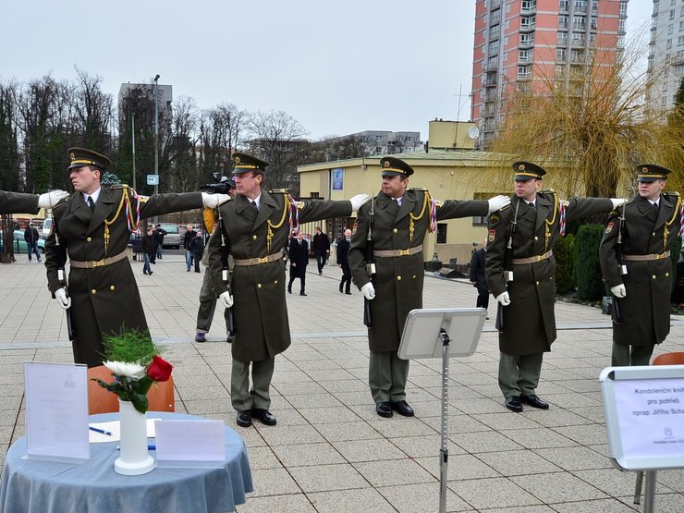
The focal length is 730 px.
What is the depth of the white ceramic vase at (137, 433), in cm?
293.2
